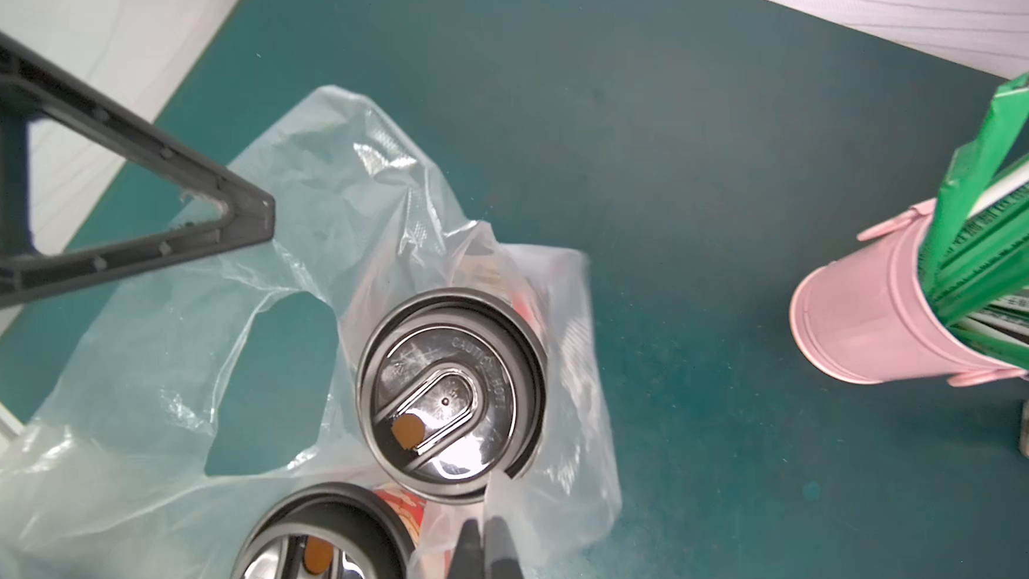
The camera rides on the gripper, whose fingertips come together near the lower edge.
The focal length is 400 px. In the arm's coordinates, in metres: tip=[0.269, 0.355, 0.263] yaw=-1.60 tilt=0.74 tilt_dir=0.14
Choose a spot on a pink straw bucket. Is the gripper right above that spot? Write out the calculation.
Pink straw bucket: pixel (870, 334)
Going straight down, the gripper lands at: (520, 469)
Error right in the picture: about 0.238 m
Error up in the picture: about 0.089 m
Picture right, in the arm's axes = (cos(yaw), sin(yaw)) = (cos(-1.60), sin(-1.60)) = (-0.029, -1.000)
Picture up, in the arm's axes = (-sin(yaw), cos(yaw)) = (1.000, -0.029)
Move = error right * picture right + error up * picture up = 0.238 * (-0.029, -1.000) + 0.089 * (1.000, -0.029) = (0.082, -0.241) m
Goal = tip + move = (0.269, 0.355) + (0.082, -0.241) = (0.351, 0.114) m
Distance to move = sqrt(0.082^2 + (-0.241)^2) = 0.255 m
Lined up (within 0.02 m)? 0.255 >= 0.02, so no
